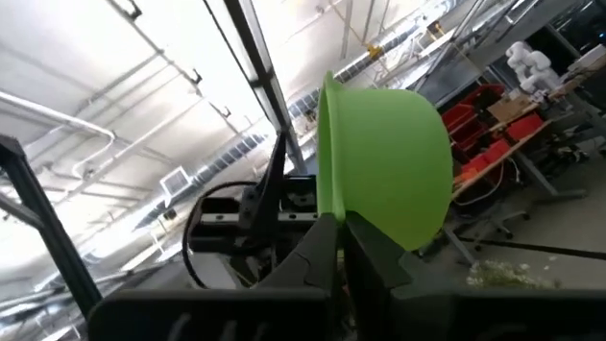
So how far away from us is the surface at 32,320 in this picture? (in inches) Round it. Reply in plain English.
Looking through the camera, the surface at 32,320 is about 136 inches away.
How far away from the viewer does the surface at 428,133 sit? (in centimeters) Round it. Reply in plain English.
The depth of the surface at 428,133 is 12 centimeters.
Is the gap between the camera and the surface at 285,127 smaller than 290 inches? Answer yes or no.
yes
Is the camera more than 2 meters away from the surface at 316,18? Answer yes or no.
yes
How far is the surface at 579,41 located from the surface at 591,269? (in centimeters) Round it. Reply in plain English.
Measured point to point, the surface at 579,41 and the surface at 591,269 are 376 centimeters apart.
